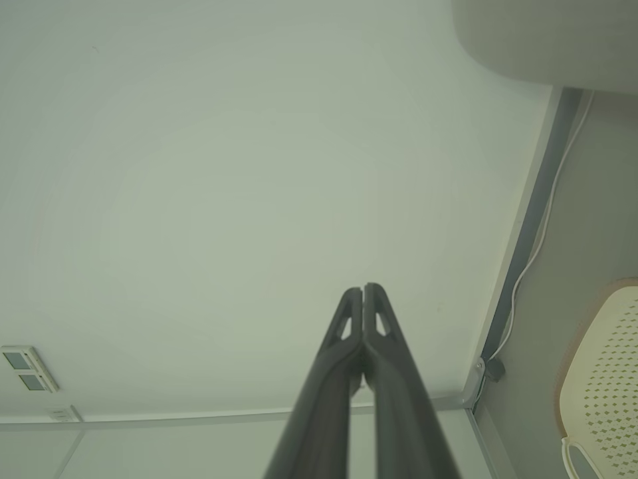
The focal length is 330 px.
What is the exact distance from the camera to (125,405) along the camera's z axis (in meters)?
0.942

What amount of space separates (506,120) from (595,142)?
17.2cm

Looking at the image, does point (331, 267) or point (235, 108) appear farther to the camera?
point (331, 267)

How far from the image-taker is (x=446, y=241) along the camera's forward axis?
75.0cm

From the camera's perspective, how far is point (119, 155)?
674 mm

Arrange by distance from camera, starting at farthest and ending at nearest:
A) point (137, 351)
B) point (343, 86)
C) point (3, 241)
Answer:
point (137, 351) > point (3, 241) > point (343, 86)

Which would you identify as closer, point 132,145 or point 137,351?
point 132,145

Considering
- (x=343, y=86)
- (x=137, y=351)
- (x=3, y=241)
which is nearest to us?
(x=343, y=86)

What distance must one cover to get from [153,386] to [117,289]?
0.309m

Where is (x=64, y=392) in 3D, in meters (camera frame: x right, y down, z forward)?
(-0.683, 0.412, 0.918)

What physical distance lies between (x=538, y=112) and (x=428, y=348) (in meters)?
0.635

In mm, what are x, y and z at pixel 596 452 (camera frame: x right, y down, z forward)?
(422, 325, 417)

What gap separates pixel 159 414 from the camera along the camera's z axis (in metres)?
0.959

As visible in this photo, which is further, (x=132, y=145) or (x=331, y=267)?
(x=331, y=267)

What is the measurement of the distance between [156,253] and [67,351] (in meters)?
0.384

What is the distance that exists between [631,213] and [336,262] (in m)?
0.567

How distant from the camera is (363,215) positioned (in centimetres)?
72.7

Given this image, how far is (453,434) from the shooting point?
0.930 metres

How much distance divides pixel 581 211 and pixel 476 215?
20.7 cm

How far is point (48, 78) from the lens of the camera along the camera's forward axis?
0.620 m

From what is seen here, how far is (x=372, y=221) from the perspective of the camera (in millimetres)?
732

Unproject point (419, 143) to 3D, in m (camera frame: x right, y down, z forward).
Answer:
(0.206, -0.196, 0.667)

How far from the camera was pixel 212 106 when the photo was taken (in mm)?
642
